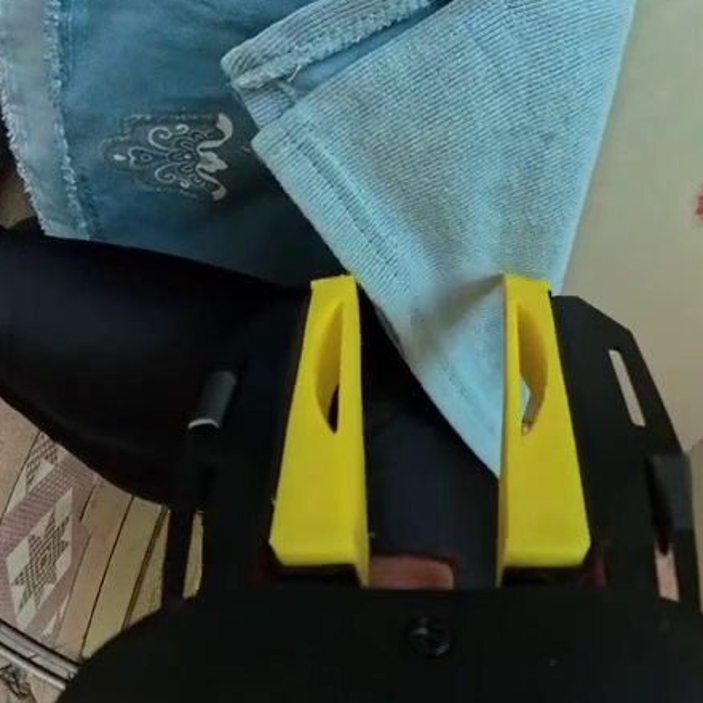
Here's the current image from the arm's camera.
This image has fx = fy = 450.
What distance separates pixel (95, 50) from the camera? 265 millimetres
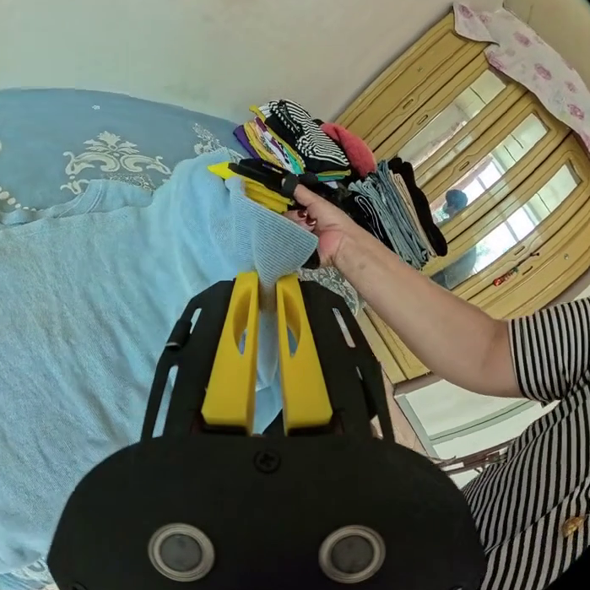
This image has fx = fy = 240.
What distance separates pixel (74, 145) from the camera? 337 millimetres
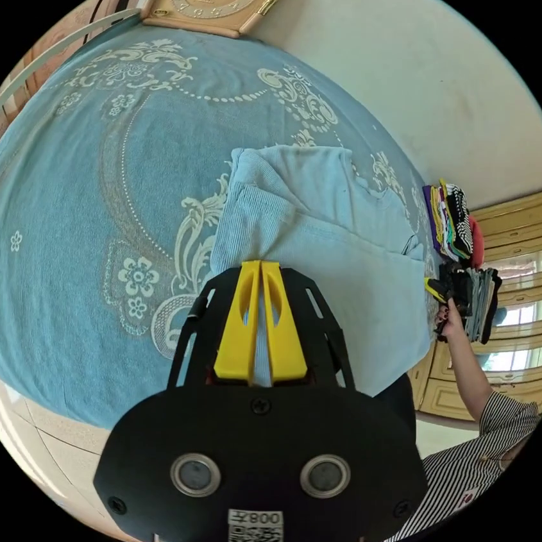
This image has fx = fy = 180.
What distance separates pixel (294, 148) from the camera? 293 millimetres
